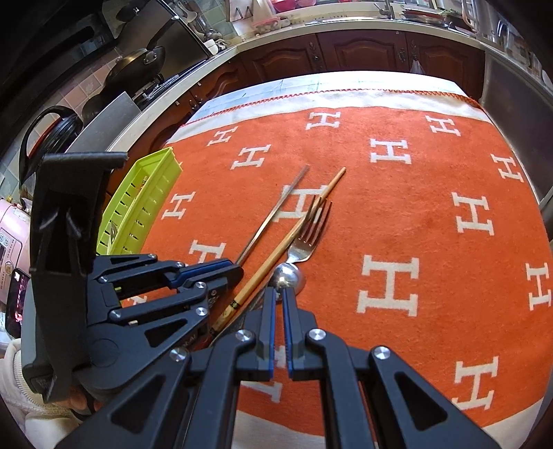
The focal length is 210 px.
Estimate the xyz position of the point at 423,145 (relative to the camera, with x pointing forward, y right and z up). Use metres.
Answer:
(0.185, 0.171, 0.108)

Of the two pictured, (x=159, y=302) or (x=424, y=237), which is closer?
(x=159, y=302)

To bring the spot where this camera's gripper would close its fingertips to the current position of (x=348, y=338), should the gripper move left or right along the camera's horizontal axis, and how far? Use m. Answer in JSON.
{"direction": "right", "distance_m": 0.048}

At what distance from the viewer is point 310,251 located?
17.1 centimetres

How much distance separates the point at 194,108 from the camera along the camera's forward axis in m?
0.546

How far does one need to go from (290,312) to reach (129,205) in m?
0.370

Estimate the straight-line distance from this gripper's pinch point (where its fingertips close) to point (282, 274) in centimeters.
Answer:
3.3

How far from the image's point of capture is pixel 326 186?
0.655 ft

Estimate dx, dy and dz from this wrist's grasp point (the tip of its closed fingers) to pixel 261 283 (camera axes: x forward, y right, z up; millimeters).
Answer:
(42, -14, -1)

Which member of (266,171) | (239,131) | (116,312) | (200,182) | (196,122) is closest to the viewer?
(116,312)

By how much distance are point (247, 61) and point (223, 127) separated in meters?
0.694

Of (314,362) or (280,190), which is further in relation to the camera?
(280,190)

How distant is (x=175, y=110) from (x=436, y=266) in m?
0.675

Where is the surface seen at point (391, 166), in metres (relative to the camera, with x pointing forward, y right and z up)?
(0.185, 0.118, 0.074)

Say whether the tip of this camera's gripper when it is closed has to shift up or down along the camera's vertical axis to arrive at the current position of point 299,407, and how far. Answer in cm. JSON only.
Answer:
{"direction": "down", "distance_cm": 8.2}

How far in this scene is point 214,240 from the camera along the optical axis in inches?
8.37

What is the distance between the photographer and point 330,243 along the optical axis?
0.555ft

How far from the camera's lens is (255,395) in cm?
12.6

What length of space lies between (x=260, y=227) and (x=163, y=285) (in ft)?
0.336

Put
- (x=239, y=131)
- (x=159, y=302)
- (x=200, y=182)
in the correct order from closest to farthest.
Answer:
(x=159, y=302)
(x=200, y=182)
(x=239, y=131)

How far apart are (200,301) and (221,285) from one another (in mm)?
28

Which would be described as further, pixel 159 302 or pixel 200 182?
pixel 200 182

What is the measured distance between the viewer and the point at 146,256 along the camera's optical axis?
0.151 meters

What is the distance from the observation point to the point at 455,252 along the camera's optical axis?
12.6 cm

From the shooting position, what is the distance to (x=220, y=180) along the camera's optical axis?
0.855 feet

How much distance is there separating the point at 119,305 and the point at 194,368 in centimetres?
6.6

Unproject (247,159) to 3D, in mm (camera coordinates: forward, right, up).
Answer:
(264, -39, 104)
